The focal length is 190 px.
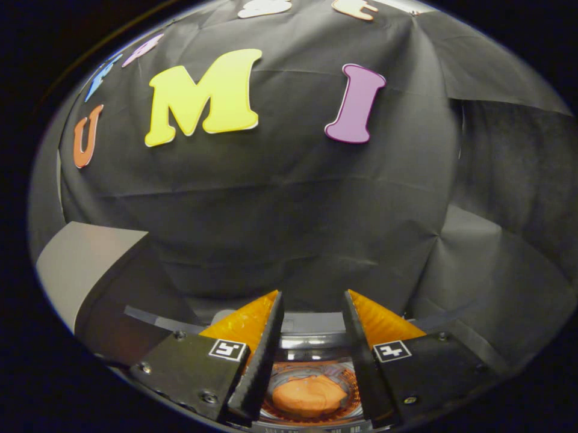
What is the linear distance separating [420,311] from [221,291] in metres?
0.88

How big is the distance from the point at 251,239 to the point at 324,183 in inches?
12.65

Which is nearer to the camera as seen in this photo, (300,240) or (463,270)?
(463,270)

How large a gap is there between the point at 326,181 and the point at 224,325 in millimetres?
534

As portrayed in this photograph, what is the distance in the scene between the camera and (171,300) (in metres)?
0.84

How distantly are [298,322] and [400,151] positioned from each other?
0.59m

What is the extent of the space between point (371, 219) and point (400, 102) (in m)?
0.47

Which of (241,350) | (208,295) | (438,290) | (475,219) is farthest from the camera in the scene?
(208,295)

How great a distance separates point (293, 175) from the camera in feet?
1.79

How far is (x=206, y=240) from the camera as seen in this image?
25.34 inches

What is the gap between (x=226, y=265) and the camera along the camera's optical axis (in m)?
0.72

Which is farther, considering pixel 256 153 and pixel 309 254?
pixel 309 254

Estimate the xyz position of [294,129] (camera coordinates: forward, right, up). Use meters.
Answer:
(0.467, 0.006, 0.264)

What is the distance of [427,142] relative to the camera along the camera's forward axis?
16.81 inches

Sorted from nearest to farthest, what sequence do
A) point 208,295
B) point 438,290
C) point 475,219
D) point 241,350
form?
point 241,350 → point 475,219 → point 438,290 → point 208,295

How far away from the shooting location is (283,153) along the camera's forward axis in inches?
19.86

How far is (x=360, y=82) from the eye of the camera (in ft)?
1.27

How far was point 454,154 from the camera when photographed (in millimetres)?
396

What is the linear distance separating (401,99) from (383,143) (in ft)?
0.62

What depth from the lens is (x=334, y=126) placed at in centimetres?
46.7

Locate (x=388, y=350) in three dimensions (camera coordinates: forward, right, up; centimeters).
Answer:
(5.4, 3.9, -6.7)

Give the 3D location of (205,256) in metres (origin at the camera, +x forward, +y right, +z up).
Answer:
(0.686, -0.327, -0.173)

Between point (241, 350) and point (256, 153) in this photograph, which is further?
point (256, 153)
